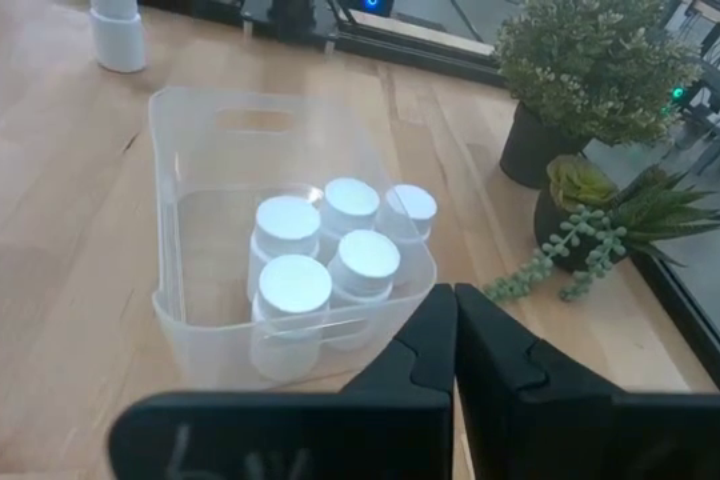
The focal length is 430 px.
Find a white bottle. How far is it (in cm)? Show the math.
Pixel: (284, 235)
Edges: (249, 247), (317, 251)
Size in pixels = √((317 - 249)² + (251 - 247)²) = 68 px
Real size ≈ 3.8 cm
Distance from the camera = focal length × real size / size in pixels = 430 × 3.8 / 68 = 24.0 cm
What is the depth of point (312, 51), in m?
0.593
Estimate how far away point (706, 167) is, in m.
3.339
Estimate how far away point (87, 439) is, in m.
0.204
